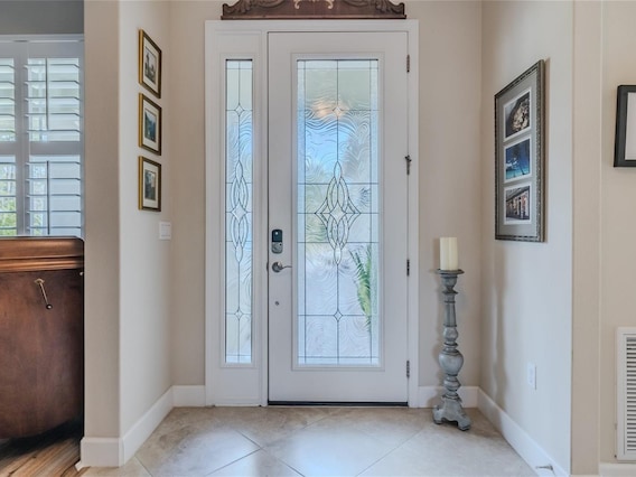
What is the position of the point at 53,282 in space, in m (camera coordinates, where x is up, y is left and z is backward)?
(-0.22, 1.32, -1.77)

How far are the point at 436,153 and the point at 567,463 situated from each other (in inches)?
68.5

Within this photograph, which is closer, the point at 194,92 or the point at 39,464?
the point at 39,464

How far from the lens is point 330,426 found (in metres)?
2.05

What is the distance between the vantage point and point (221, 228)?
2.31 meters

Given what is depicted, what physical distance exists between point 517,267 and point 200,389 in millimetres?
2071

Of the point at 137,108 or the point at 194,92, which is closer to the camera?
the point at 137,108

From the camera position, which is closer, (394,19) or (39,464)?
(39,464)

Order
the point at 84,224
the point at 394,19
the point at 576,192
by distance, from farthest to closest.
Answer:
the point at 394,19
the point at 84,224
the point at 576,192

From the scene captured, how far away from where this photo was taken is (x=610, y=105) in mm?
1517

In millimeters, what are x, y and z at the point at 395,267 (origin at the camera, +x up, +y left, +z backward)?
(-187, -512, -2286)

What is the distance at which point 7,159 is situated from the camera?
93.2 inches

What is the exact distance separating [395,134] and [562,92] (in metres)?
0.95

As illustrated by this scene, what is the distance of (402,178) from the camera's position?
228 cm

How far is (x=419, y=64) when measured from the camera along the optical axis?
2276mm

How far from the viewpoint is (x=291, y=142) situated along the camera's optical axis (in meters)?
2.30

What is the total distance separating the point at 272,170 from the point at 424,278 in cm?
122

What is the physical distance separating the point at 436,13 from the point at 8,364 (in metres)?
3.12

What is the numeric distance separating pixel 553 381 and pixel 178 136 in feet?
8.20

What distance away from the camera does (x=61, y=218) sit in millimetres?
2308

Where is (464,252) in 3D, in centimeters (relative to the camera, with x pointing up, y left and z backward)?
(-9, -96, -229)

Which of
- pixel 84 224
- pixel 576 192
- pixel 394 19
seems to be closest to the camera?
pixel 576 192

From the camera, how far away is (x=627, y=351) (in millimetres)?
1509
